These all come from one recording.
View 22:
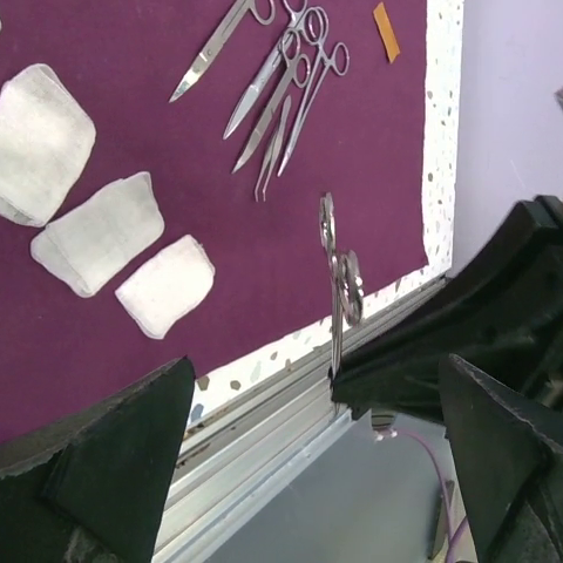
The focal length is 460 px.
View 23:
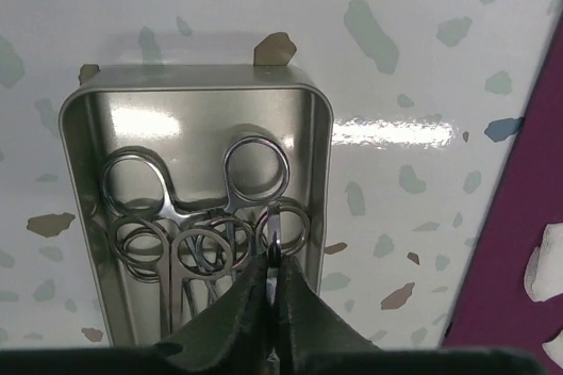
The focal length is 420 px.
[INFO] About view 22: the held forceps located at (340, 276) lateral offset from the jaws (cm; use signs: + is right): 0.8
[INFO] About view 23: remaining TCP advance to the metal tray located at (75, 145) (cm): 3.5
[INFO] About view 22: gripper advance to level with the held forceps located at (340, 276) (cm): 4.4
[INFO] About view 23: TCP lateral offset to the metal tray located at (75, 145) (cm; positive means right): -7.5
